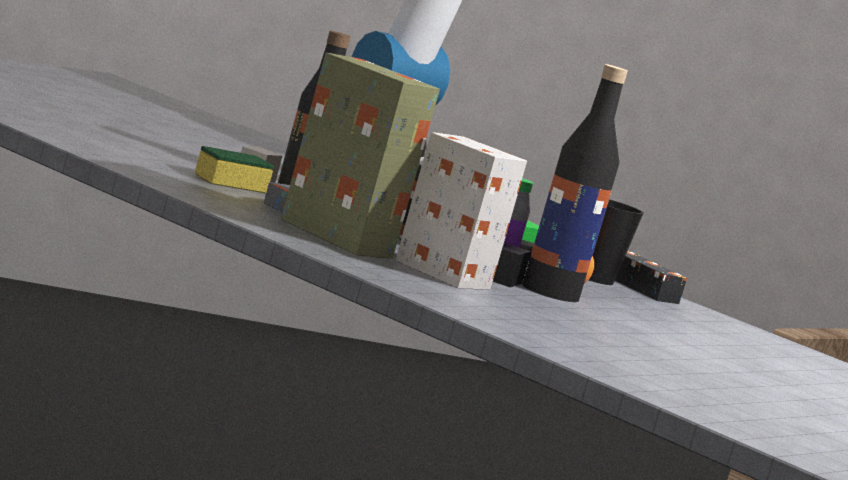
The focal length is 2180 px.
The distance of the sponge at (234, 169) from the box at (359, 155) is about 0.28 m.
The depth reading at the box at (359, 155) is 2.70 m.
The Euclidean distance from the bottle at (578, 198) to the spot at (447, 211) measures 0.18 m.
